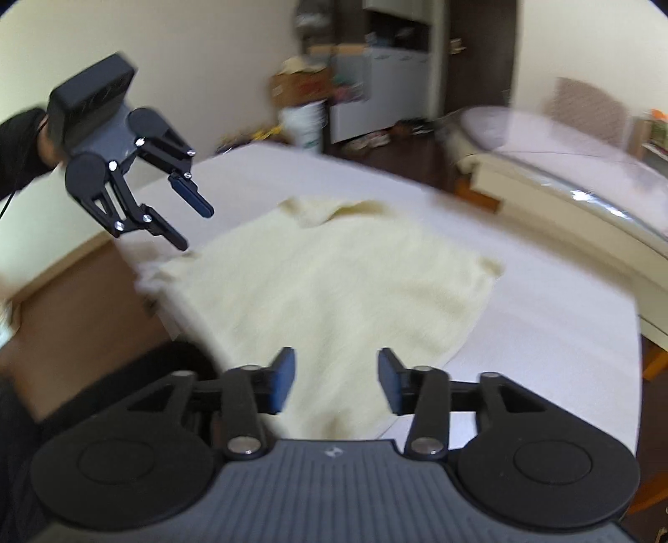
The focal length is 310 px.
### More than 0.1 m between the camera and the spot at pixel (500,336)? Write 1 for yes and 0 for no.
1

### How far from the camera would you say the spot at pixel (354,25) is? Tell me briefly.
About 1.857 m from the camera.

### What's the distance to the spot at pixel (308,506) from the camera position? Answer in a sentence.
It's about 0.040 m away.

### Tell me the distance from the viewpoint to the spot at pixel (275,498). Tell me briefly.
Approximately 0.042 m.

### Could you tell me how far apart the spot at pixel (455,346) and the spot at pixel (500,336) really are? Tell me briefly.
Close to 0.047 m.

